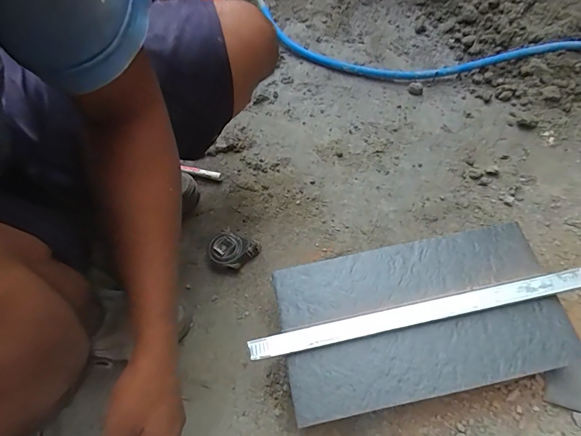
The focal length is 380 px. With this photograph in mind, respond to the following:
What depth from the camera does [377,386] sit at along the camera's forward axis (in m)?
0.48

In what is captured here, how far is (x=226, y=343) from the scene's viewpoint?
61.8 centimetres

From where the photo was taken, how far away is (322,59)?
0.91m

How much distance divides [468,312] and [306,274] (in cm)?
23.6

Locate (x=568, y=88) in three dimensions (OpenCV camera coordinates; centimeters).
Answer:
(62.4, -29.0, 81.8)

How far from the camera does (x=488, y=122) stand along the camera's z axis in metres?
0.81

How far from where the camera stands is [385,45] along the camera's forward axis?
3.139 ft

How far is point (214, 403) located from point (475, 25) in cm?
103.3

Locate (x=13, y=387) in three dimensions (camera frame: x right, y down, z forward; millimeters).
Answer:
(-139, 85, 194)

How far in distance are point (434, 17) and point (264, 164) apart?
64.1 cm

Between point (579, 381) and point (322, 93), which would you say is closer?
point (579, 381)

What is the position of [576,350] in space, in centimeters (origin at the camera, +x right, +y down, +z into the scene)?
(39.3, 18.2, 48.9)

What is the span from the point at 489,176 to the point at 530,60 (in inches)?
12.75

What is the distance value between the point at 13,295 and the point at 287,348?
362 millimetres

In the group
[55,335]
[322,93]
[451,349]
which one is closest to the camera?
[55,335]

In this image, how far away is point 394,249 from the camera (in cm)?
57.5

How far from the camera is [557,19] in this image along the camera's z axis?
0.85 metres

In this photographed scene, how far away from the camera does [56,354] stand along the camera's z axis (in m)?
0.21

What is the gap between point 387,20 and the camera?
1.01 m

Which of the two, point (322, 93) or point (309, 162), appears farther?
point (322, 93)

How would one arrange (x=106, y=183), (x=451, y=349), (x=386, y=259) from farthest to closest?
(x=386, y=259)
(x=451, y=349)
(x=106, y=183)

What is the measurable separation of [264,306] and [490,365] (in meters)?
0.35

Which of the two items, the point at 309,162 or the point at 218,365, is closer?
the point at 218,365
